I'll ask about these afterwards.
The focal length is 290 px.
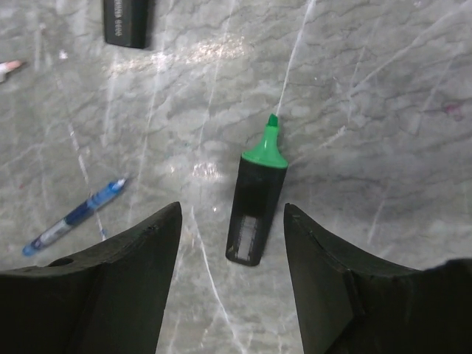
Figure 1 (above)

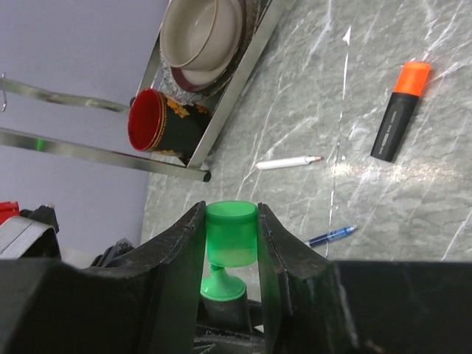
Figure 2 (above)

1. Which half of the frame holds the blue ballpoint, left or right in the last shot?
right
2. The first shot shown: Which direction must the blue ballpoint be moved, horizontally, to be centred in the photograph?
right
